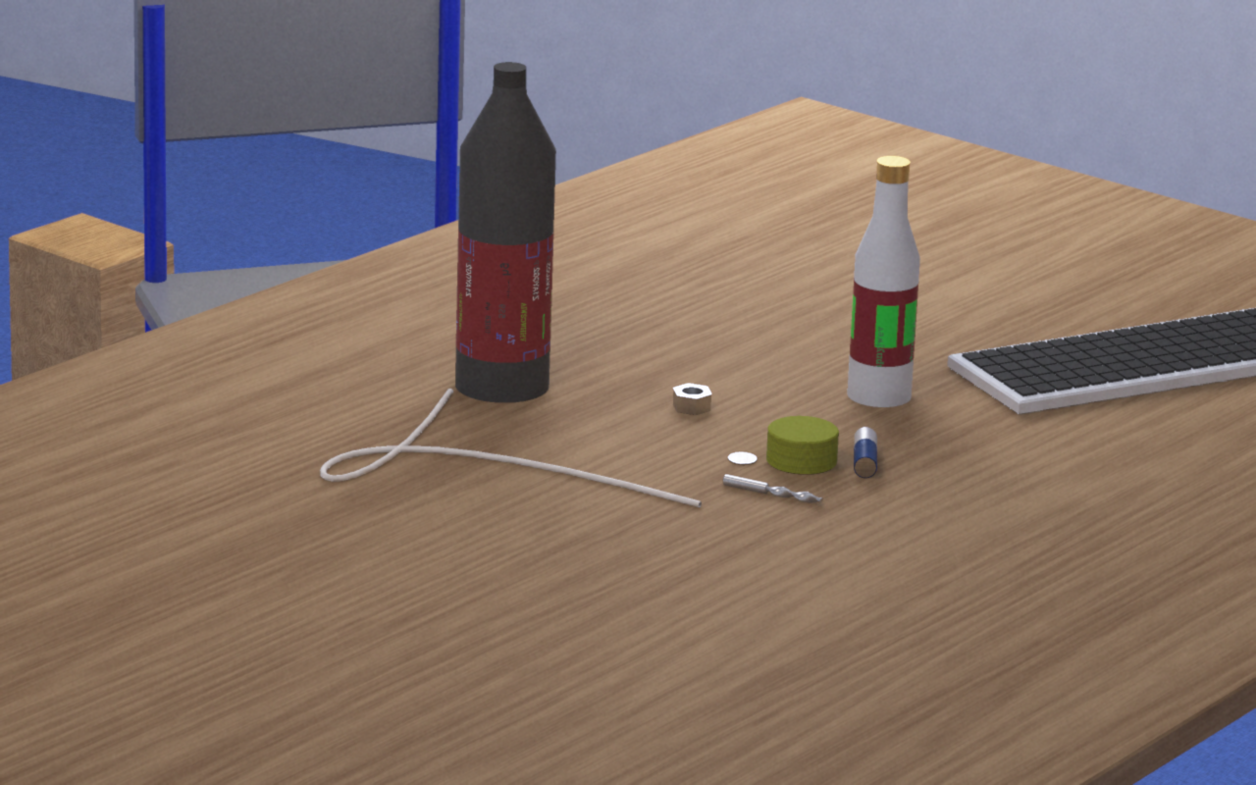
1. what depth is the battery at <865, 452> at
370 centimeters
2. Estimate the camera's range to the surface at <60, 65>.
744 centimeters
3. does the keyboard at <1115, 362> sit further than 900 centimeters away from the lens
no
